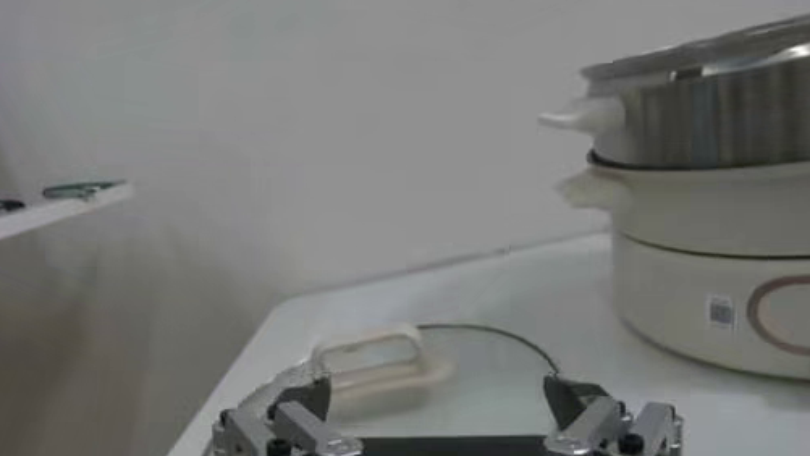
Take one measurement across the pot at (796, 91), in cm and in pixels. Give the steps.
Actual size ~ 7.4 cm
Opposite edges: (727, 35), (753, 165)
Size in pixels = sqrt((753 - 727)**2 + (165 - 35)**2) = 133 px
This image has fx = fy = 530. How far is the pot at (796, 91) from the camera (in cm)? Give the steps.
Distance = focal length * actual size / size in pixels = 530 * 7.4 / 133 = 29.5 cm
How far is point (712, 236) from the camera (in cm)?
33.9
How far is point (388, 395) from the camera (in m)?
0.446
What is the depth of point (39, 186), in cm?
75.7
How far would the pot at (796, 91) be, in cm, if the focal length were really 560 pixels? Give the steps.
Distance = focal length * actual size / size in pixels = 560 * 7.4 / 133 = 31.2 cm
